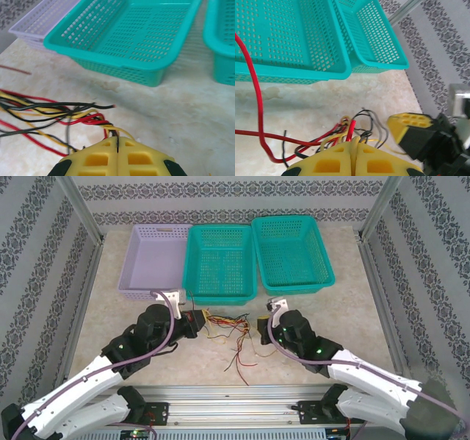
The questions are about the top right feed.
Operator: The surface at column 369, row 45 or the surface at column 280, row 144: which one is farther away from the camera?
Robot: The surface at column 369, row 45.
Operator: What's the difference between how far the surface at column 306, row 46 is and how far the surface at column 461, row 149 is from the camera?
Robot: About 0.214 metres.
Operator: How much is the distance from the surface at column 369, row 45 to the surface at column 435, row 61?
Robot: About 0.327 metres.
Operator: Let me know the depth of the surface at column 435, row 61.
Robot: About 0.721 metres.
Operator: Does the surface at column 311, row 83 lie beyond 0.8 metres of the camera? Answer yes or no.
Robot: No.
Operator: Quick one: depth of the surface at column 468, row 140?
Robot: About 0.207 metres.
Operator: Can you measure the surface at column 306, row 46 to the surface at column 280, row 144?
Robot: About 0.243 metres.
